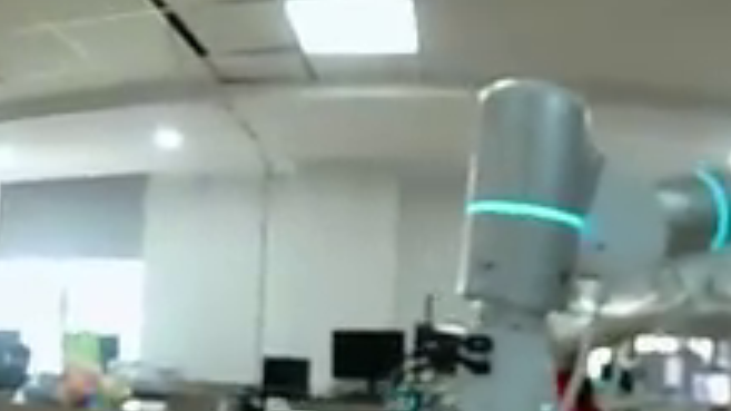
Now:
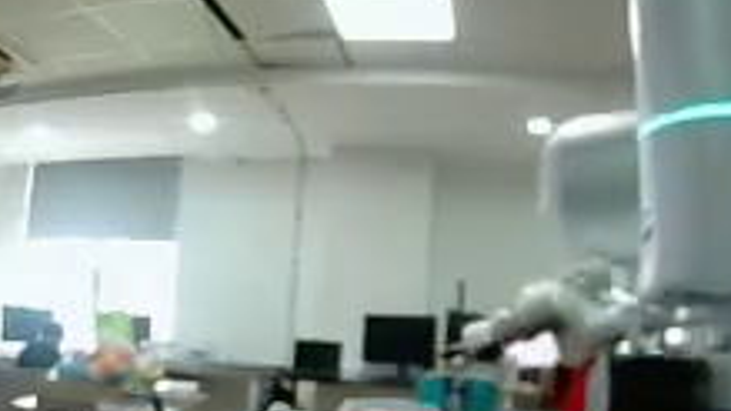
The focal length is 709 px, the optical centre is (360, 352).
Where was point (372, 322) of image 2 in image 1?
[340, 337]
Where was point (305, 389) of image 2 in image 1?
[274, 406]
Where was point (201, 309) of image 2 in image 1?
[169, 327]
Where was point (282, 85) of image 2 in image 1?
[245, 101]
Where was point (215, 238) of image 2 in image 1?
[181, 257]
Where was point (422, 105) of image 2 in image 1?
[386, 118]
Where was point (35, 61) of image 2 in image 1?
out of view
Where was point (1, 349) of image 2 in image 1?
out of view
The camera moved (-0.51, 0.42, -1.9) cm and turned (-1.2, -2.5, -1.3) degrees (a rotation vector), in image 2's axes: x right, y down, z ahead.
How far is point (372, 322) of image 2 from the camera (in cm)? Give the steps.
Same point in image 1: (340, 337)
Lens distortion: small
Without the rotation = (340, 337) rotated by (1.2, 2.5, 1.3) degrees = (371, 322)
Parallax in x = 371 − 372 = -1 px, too small to triangulate
Estimated depth ≈ 480.4 cm
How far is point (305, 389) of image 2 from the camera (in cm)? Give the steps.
Same point in image 1: (274, 406)
Lens distortion: small
Without the rotation = (274, 406) rotated by (1.2, 2.5, 1.3) degrees = (304, 389)
Parallax in x = 304 − 305 = -1 px, too small to triangulate
Estimated depth ≈ 477.4 cm
